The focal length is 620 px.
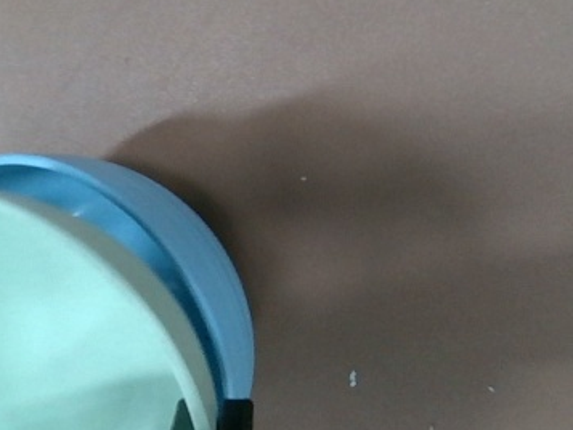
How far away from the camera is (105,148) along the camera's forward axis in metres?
0.227

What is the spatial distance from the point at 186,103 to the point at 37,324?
87 mm

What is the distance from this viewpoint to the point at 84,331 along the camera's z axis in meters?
0.182

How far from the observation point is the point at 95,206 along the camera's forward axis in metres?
0.194

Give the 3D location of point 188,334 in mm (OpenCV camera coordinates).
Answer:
(-22, 27, 140)

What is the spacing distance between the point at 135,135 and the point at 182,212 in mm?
42

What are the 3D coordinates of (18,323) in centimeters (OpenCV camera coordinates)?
(-8.0, 3.2, 18.1)

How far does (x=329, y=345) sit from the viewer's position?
0.215 m

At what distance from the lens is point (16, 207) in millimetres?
133

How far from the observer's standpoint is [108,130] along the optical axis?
0.225 metres

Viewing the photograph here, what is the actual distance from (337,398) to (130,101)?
0.420 feet

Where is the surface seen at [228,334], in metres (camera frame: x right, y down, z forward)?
(-0.017, 0.035, 0.181)

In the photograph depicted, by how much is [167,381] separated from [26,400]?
4.6 cm

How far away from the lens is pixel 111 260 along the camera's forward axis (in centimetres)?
13.4

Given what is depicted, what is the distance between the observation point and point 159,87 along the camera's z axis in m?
0.213

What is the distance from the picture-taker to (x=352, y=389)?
216mm

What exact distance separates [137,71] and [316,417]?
0.455ft
